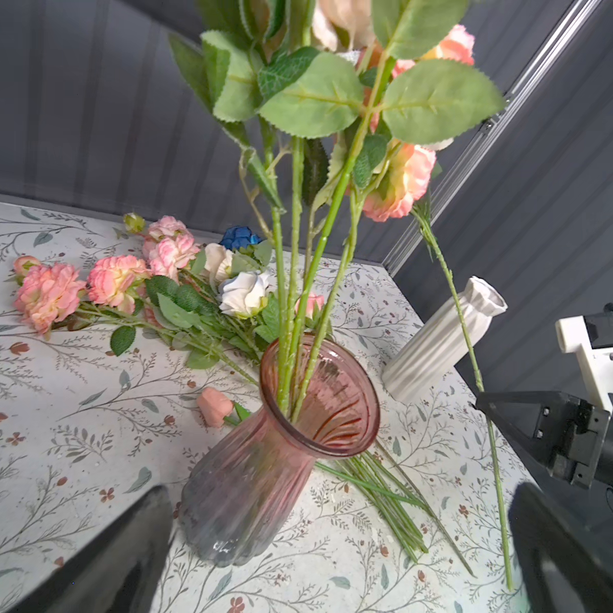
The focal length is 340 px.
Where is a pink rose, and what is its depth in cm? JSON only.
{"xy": [114, 273], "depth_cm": 40.9}
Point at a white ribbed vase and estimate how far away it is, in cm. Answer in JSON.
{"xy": [434, 350], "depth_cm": 57.0}
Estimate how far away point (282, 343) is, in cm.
24.5
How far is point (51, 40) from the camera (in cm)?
41.3
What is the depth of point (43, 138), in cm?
47.5
